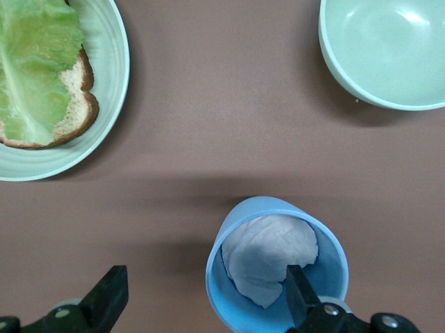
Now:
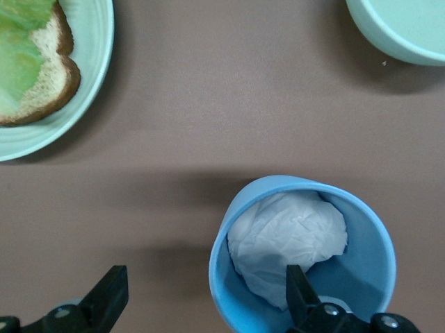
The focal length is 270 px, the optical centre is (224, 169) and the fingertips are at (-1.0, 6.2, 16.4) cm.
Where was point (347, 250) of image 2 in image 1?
[317, 260]
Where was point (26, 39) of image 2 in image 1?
[56, 79]
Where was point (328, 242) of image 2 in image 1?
[304, 253]
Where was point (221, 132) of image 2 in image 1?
[218, 156]
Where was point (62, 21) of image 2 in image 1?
[85, 63]
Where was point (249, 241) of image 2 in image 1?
[239, 251]
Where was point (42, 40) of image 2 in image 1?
[69, 79]
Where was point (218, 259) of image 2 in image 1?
[213, 265]
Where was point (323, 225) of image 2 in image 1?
[300, 238]
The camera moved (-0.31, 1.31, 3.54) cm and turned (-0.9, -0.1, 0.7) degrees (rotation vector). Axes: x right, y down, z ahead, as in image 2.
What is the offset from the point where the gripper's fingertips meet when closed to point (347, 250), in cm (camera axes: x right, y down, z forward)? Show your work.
In image 1: (317, 260)
Lens distortion: small
With the camera's turn undone = (317, 260) rotated by (0.9, 0.1, -0.7) degrees = (318, 254)
Shift in x = 318 - 347 = -29 px
Pixels from centre = 318 - 224 = 94 px
Depth = (focal length * move right - pixels from centre * move ahead) / shift = (270 * (-0.31) - 94 * 3.54) / (-29) = (-83.7 - 332.76) / (-29) = -416.46 / (-29) = 14.4 cm
Right of the camera = (x - centre x) * depth / focal length = (347 - 224) * 14.4 / 270 = 6.6 cm
Down from the camera = (y - centre y) * depth / focal length = (250 - 169) * 14.4 / 270 = 4.3 cm
Offset = (right, down, depth) - fingertips = (6.6, 4.3, 14.4) - (-1.0, 6.2, 16.4) = (7.6, -1.9, -2.0) cm
Between the fingers? no
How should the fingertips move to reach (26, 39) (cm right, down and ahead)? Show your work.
In image 1: (56, 79)
Lens distortion: small
With the camera's turn undone = (56, 79) rotated by (0.9, 0.1, -0.7) degrees = (55, 76)
Shift in y = 76 - 39 = 37 px
Pixels from centre = 76 - 169 = -93 px
Depth = (focal length * move down - pixels from centre * move ahead) / shift = (270 * 1.31 - (-93) * 3.54) / 37 = (353.7 - (-329.22)) / 37 = 682.92 / 37 = 18.5 cm
Right of the camera ~ -13.7 cm
Down from the camera ~ -9.0 cm
Offset = (right, down, depth) - fingertips = (-13.7, -9.0, 18.5) - (-1.0, 6.2, 16.4) = (-12.7, -15.2, 2.1) cm
Between the fingers? no
